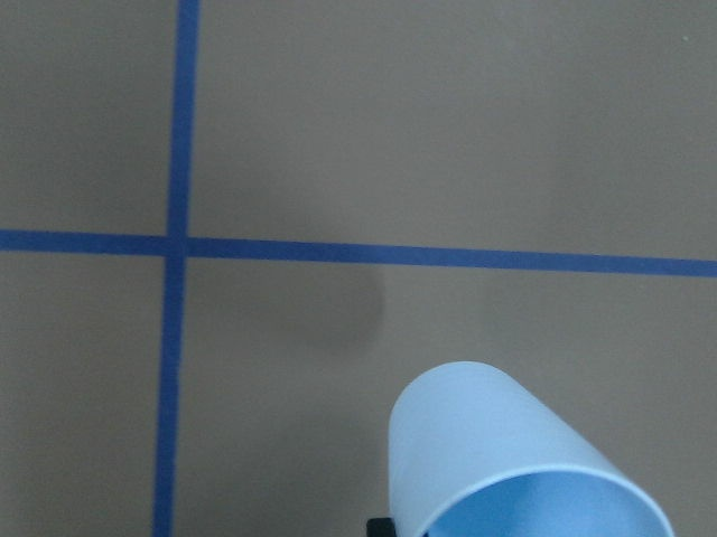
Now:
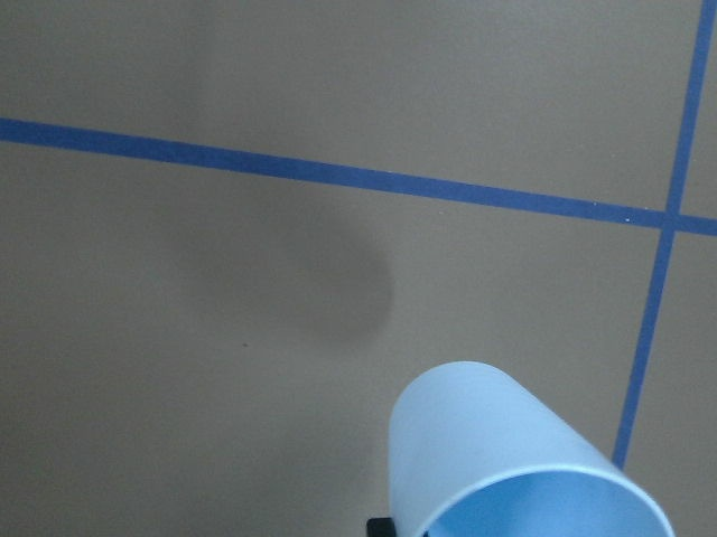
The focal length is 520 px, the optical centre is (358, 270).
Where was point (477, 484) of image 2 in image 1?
moved
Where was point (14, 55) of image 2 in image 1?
[290, 188]
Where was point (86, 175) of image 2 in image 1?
[348, 284]
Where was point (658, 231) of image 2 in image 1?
out of view
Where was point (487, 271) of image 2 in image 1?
[682, 335]
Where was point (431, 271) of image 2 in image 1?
[635, 340]
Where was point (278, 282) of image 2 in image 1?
[505, 362]
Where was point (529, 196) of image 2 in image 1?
[715, 264]
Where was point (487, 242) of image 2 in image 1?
[681, 309]
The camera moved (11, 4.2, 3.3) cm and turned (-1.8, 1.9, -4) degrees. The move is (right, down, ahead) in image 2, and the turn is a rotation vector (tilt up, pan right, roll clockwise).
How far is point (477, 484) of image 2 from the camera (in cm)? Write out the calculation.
In image 1: it moved, so can't triangulate
Estimated depth: about 13.1 cm
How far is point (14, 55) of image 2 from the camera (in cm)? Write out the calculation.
In image 1: (290, 188)
Lens distortion: small
With the camera's turn undone = (290, 188) rotated by (1.8, -1.9, 4) degrees = (278, 166)
Disparity in x = 278 - 14 = 264 px
Pixels from centre = 278 - 358 = -80 px
Depth = (focal length * move right - pixels from centre * move ahead) / disparity = (520 * 11 - (-80) * 3.3) / 264 = (5720 - (-264)) / 264 = 5984 / 264 = 22.7 cm
